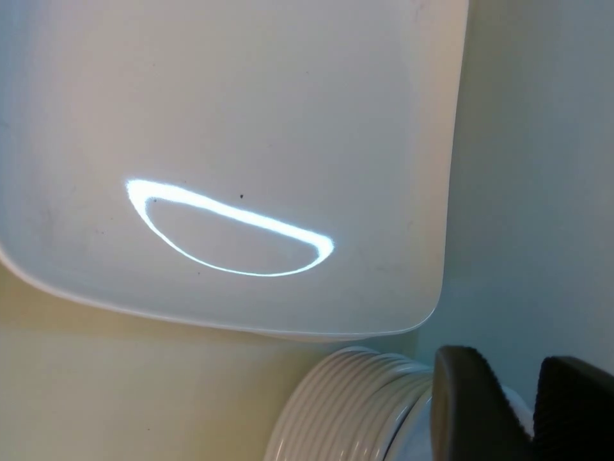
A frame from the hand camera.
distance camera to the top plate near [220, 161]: 25.7 cm.
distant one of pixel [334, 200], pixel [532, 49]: Pixel [532, 49].
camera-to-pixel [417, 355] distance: 39.5 cm.
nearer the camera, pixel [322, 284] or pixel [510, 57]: Pixel [322, 284].
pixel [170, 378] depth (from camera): 29.4 cm.
